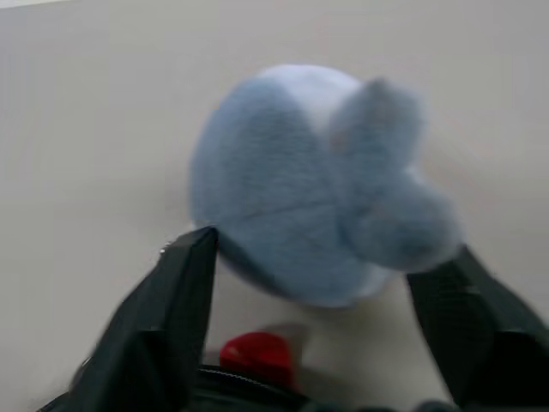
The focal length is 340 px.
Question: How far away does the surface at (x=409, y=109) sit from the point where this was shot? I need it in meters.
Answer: 0.069

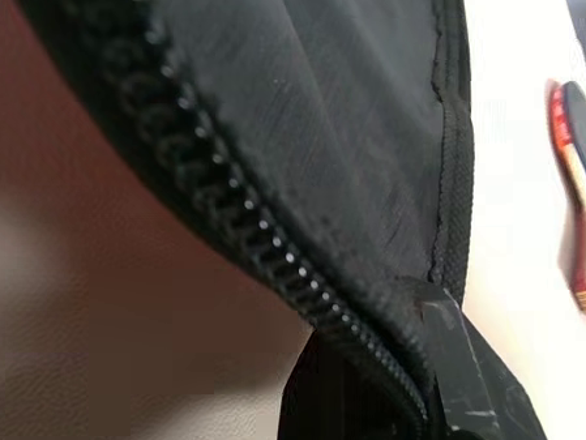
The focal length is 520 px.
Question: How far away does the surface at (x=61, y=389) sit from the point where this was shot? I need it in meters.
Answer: 0.081

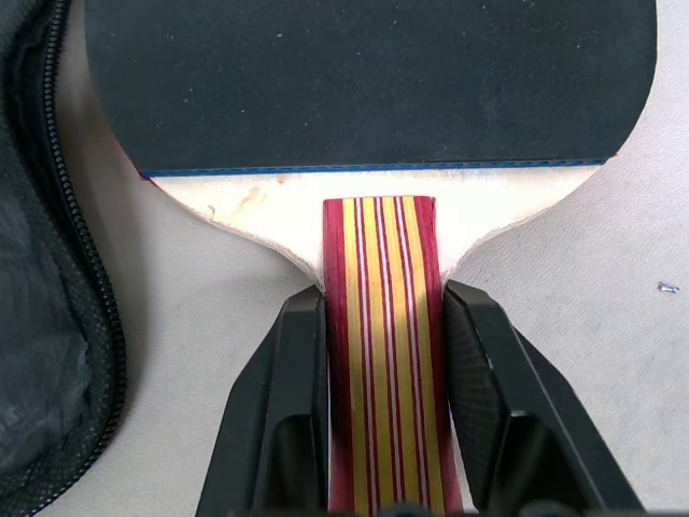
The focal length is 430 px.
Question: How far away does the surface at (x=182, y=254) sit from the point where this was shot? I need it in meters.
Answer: 0.114

